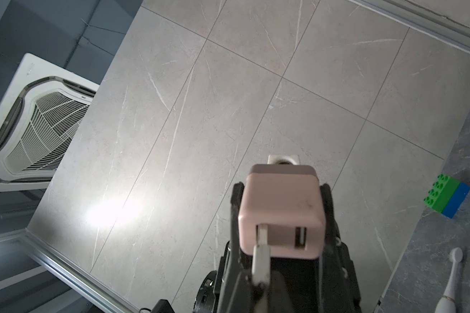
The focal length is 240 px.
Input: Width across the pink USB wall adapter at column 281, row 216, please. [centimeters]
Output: approx. 3.8 centimeters
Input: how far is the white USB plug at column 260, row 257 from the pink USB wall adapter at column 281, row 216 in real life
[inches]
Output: approx. 0.9 inches
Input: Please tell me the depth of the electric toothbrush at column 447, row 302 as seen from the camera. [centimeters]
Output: approx. 35.2 centimeters
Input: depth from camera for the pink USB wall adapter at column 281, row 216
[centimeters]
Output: approx. 10.7 centimeters
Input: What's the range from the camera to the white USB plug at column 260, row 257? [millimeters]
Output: approx. 89 millimeters
